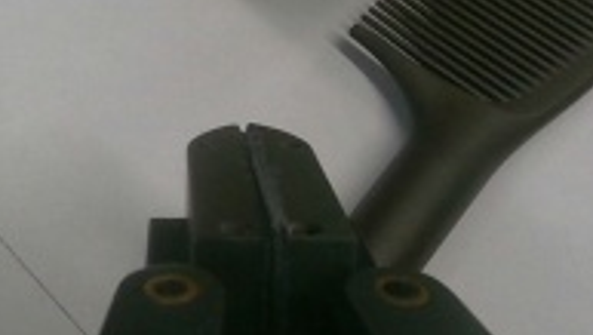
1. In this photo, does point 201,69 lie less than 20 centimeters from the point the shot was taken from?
yep
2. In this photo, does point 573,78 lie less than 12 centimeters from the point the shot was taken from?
nope
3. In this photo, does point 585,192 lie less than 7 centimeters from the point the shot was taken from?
nope
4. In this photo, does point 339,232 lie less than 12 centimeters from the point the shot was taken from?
yep
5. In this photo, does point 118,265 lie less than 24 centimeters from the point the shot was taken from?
yep
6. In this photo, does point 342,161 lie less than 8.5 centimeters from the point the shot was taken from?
nope
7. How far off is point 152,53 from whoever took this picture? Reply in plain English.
Roughly 15.9 centimeters from the viewpoint.
